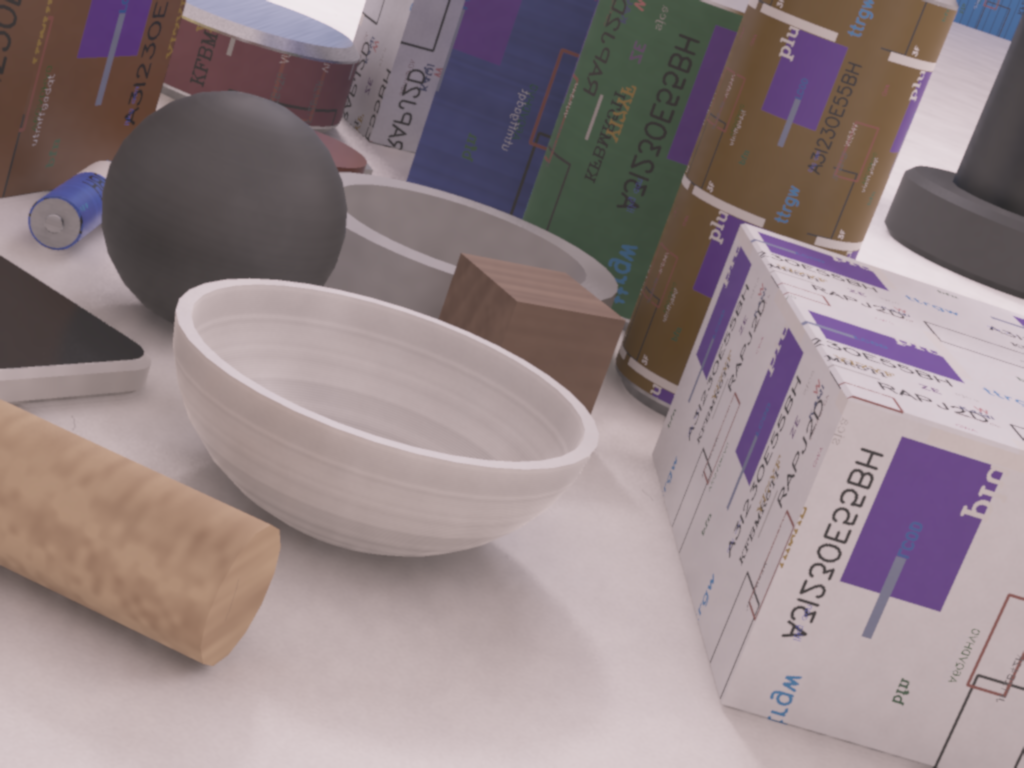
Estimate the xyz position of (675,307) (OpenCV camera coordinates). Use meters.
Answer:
(0.045, -0.021, 0.503)

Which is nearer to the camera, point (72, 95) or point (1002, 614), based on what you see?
point (1002, 614)

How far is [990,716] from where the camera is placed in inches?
13.79

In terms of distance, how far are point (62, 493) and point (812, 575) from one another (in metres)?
0.137

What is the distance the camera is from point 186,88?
2.204 feet

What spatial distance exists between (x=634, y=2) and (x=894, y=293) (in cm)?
16.8

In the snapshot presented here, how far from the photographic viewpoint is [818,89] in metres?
0.477

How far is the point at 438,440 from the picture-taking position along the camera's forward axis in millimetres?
401

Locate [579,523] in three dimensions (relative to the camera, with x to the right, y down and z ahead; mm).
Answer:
(15, 31, 413)

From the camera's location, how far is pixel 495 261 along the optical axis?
1.555 feet

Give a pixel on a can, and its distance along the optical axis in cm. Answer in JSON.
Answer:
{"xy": [263, 58], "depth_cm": 66.8}

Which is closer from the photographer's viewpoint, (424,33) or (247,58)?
(247,58)

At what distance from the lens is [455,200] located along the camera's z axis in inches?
22.26

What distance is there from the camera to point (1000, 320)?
0.446 m

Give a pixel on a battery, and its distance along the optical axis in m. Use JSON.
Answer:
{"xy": [69, 209], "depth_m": 0.466}

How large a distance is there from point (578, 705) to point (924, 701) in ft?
0.228

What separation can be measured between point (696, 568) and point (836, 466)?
7.0cm

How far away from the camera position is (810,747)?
0.345 metres

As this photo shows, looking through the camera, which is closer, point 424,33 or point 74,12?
point 74,12
